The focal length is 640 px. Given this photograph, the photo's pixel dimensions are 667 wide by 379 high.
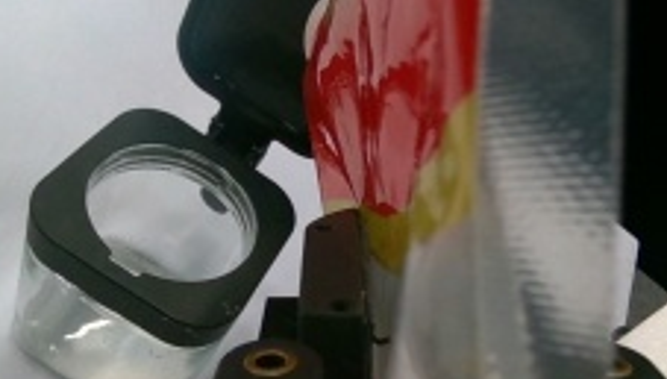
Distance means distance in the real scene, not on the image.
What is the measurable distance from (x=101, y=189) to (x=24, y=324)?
0.199 feet

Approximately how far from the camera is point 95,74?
1.135 ft

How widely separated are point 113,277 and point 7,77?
18.5 cm

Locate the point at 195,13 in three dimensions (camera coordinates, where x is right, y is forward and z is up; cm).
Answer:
(-4.7, 22.4, 5.9)

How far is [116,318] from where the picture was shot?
0.19 m

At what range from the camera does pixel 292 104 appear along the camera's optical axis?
22.3cm

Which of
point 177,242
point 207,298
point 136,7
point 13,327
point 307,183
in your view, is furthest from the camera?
point 136,7

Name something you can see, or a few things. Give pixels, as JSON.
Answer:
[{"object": "clear sealed strip", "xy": [509, 198]}, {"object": "small clear jar", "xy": [148, 283]}]

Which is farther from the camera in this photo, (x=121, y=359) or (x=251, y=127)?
(x=251, y=127)

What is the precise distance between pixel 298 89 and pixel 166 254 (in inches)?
4.66

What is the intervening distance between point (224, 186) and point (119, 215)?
0.09 m

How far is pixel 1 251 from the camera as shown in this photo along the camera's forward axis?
26.1 cm

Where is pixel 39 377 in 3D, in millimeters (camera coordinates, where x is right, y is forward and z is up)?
(-112, 235, -71)

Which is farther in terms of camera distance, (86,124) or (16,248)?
(86,124)

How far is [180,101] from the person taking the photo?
0.36 meters

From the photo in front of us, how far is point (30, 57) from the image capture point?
0.33 meters

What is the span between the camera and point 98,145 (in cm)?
21.3

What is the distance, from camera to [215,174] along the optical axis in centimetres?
23.5
